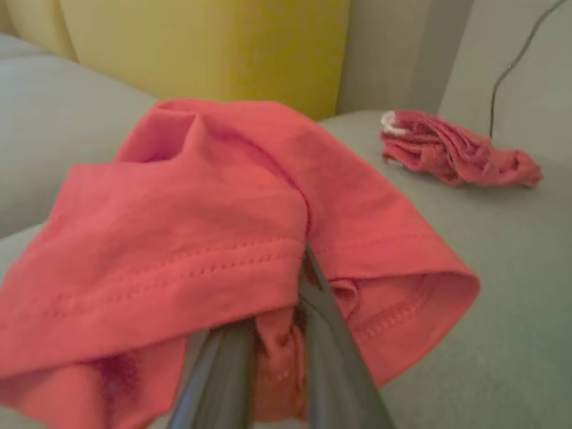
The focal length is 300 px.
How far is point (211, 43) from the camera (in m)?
0.568
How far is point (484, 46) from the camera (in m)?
0.705
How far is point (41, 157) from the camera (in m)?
0.456
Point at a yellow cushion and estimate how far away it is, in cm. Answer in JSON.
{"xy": [226, 45], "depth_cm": 54.6}
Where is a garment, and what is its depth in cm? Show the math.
Pixel: (435, 147)
Edges: (383, 128), (535, 185)
Apparent size = sqrt((535 - 383)**2 + (185 - 128)**2) = 162 px
True size ~ 20.1 cm
Depth = focal length * true size / apparent size = 300 * 20.1 / 162 = 37.2 cm
